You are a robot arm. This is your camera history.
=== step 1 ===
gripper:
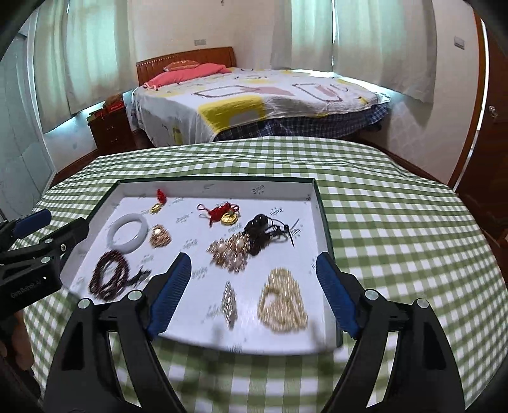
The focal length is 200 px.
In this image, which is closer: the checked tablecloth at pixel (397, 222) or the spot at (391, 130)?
The checked tablecloth at pixel (397, 222).
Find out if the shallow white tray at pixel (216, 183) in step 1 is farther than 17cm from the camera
Yes.
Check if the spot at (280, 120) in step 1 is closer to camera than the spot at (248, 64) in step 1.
Yes.
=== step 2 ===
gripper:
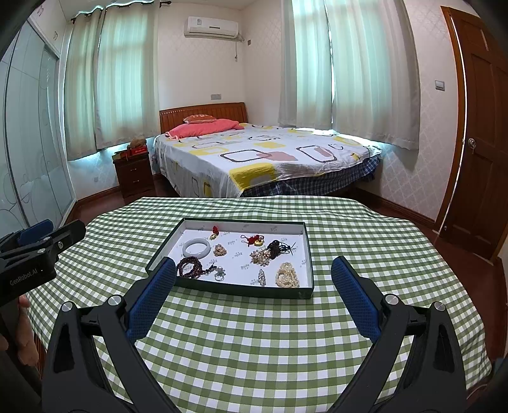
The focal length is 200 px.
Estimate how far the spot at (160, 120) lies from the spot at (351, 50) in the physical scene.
About 237.6cm.
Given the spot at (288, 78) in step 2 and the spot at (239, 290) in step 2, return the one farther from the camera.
The spot at (288, 78) in step 2.
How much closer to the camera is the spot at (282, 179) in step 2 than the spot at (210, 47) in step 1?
109.8cm.
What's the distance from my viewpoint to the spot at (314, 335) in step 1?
About 14.2cm.
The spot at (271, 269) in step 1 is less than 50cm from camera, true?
Yes.
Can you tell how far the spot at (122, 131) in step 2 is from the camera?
About 194.3cm.
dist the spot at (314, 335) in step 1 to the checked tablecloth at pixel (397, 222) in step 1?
About 20.6cm.
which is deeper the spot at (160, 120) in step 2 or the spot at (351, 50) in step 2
The spot at (160, 120) in step 2.
